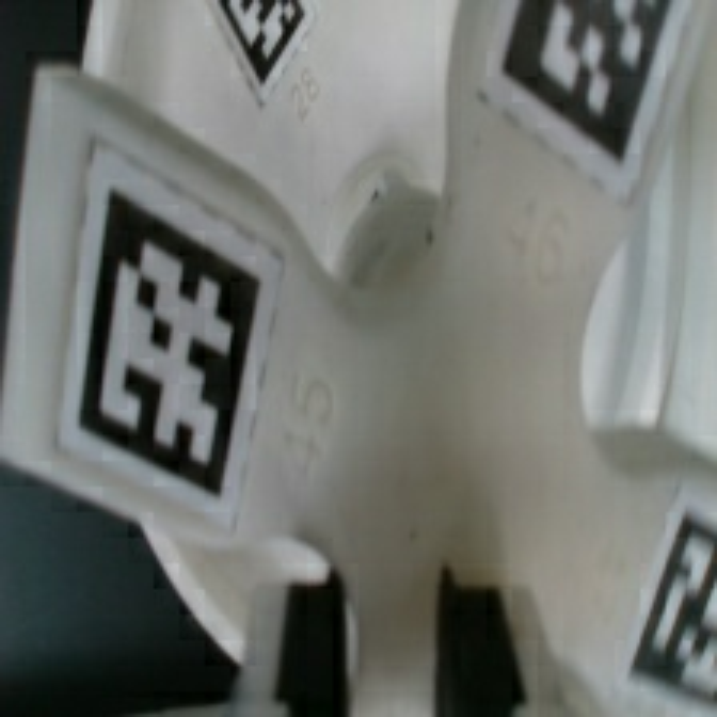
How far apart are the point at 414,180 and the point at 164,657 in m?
0.145

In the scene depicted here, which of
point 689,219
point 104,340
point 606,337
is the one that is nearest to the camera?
point 104,340

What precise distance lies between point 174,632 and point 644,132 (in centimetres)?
19.2

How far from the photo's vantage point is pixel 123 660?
205 millimetres

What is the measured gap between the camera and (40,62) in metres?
0.168

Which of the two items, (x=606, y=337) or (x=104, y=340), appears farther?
(x=606, y=337)

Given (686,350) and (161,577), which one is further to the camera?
(161,577)

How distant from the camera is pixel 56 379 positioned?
0.061 m

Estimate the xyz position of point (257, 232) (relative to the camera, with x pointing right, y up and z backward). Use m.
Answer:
(-0.013, 0.008, -0.062)

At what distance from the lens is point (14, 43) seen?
0.167 meters

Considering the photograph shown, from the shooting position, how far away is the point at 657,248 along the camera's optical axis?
17.7 cm

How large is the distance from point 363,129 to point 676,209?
10.7cm

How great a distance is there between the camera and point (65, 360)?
6.1cm

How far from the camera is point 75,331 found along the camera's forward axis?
0.198 ft

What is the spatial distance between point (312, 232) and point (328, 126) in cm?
2.1

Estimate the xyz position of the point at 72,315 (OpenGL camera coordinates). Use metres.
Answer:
(-0.034, 0.002, -0.060)

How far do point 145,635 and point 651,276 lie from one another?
8.12 inches

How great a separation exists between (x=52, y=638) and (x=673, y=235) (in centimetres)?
24.8

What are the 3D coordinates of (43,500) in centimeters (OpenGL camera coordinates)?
(-12.2, -3.2, -19.3)

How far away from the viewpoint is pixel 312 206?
0.177 m

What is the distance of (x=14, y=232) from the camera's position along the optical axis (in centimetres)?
17.6

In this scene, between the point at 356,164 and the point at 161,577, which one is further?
the point at 161,577

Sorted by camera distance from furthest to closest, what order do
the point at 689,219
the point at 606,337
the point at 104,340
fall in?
the point at 606,337 > the point at 689,219 > the point at 104,340
